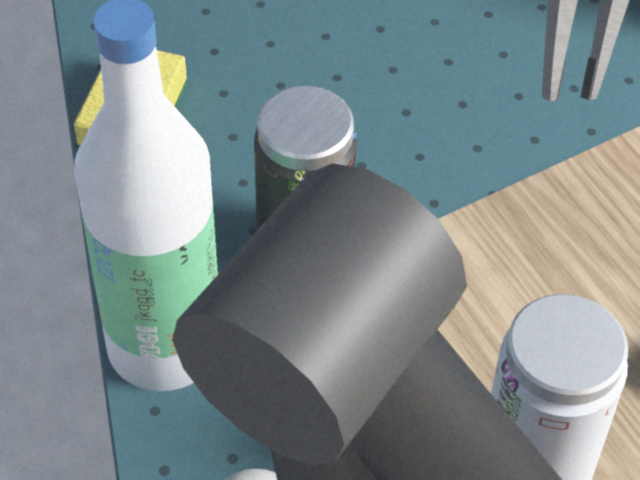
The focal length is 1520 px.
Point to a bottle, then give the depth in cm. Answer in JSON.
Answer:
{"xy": [143, 203], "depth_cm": 82.8}

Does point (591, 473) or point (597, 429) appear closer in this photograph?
point (597, 429)

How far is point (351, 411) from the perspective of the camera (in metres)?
0.512

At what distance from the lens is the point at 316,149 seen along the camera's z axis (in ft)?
3.024

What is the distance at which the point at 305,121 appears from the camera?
93.5 cm

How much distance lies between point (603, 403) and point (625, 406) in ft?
0.517

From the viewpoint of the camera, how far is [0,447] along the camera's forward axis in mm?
1631

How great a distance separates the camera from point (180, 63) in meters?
1.111

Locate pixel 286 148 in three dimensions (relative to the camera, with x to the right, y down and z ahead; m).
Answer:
(-0.020, -0.055, 0.922)

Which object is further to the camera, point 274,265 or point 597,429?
point 597,429

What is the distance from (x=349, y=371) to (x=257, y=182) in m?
0.469

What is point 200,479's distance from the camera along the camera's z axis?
94.5 cm

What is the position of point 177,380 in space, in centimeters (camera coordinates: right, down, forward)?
(-9.1, 9.0, 97.5)

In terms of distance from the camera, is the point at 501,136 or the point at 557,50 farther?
the point at 501,136

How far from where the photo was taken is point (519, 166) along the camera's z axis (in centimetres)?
109.7

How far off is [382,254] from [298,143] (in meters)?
0.407

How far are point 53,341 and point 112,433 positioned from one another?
76.6 centimetres

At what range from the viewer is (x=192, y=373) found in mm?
551
